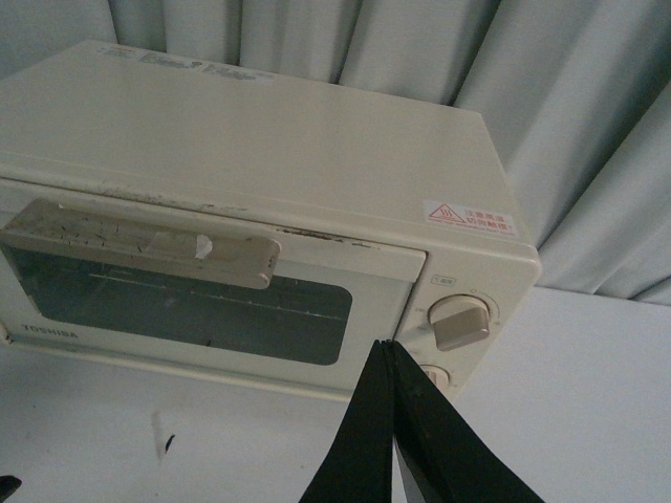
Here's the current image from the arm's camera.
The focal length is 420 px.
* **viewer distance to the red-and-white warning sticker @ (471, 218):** 24 cm.
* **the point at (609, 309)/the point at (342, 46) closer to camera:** The point at (342, 46).
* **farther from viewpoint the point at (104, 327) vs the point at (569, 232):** The point at (569, 232).
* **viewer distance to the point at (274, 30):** 34 cm.
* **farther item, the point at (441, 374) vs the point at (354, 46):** The point at (354, 46).
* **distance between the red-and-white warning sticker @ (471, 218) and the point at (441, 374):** 12 cm.
